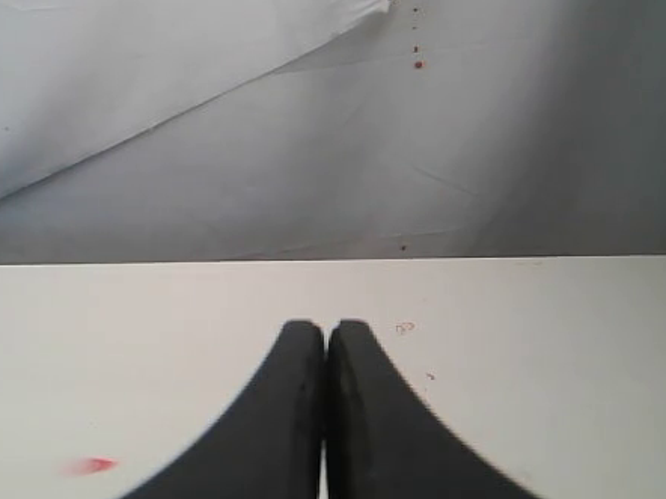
So how far away from us is the grey-white cloth backdrop near <288, 71> in this picture, in centimeters? Number only. 91.5
is point <647, 6> closer than 43 cm to the camera No
distance from camera to point <41, 204>, in centimeters? Number only. 97.4
Would you say point <651, 379> lies more than 120 cm from where the camera is? No
Can you tell me whether point <514, 12> or point <630, 371> is closer to the camera? point <630, 371>
